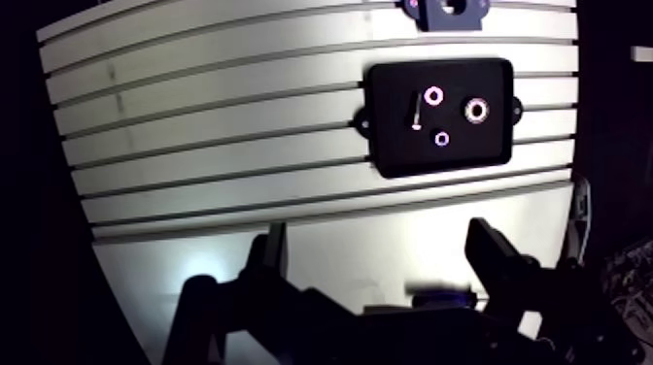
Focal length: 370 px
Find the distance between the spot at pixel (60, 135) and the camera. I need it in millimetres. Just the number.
473
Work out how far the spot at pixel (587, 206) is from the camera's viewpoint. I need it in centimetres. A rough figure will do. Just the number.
51
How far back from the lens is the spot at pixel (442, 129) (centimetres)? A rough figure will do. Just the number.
47
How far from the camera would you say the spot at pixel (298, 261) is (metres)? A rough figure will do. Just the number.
0.55
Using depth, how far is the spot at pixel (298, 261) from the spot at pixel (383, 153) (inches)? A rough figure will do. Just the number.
8
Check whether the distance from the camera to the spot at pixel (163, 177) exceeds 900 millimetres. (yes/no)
no
